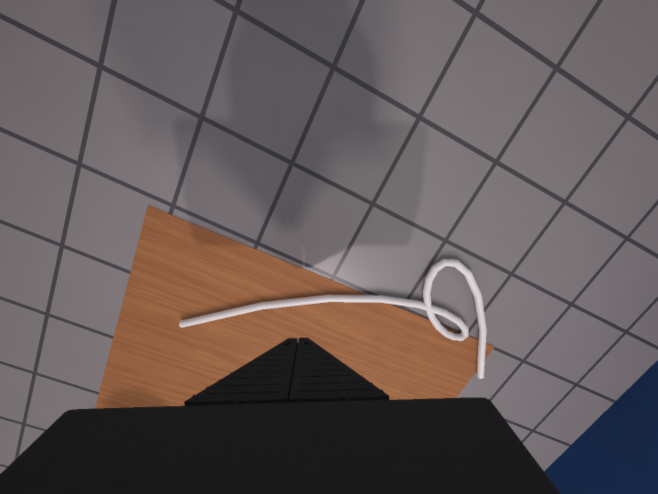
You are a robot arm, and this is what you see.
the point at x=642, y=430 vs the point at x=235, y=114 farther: point at x=642, y=430
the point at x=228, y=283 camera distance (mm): 178
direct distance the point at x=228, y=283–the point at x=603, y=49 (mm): 249
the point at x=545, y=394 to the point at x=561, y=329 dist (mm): 60
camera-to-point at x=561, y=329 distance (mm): 197
